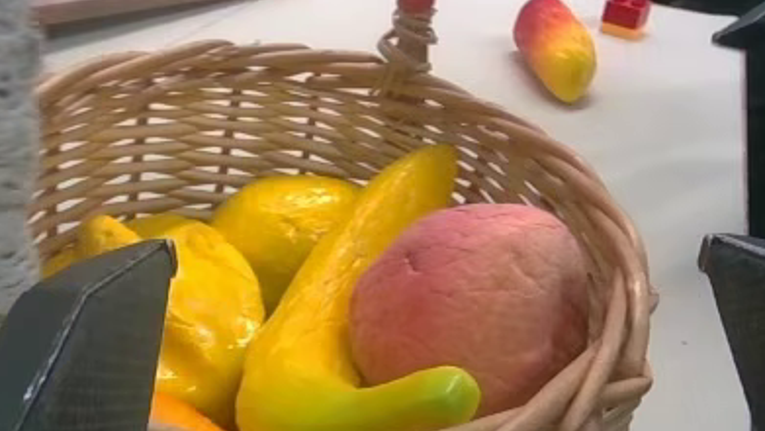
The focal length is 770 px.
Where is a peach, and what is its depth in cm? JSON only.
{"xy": [480, 287], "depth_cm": 19.0}
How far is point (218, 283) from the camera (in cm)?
23.8
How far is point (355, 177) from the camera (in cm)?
30.4
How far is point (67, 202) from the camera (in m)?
0.26
